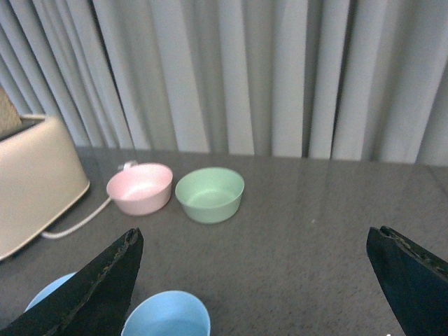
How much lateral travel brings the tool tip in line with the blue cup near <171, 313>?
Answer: left: 6.0 centimetres
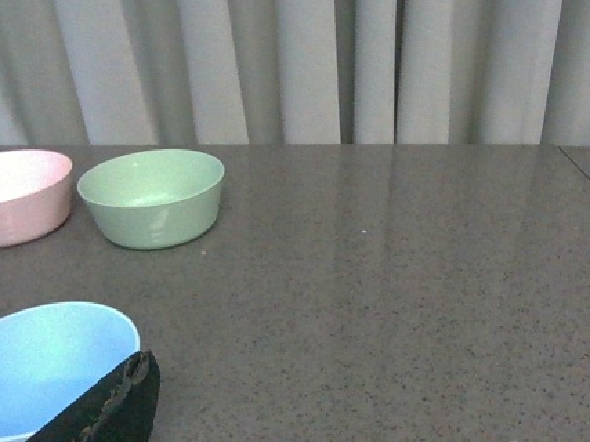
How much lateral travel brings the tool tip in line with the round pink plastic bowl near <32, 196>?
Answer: left: 23.0 centimetres
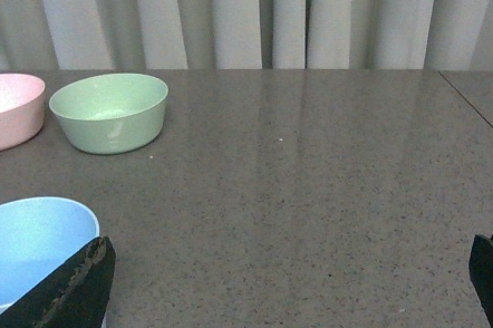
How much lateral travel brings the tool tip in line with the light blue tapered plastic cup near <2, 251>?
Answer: left: 13.7 centimetres
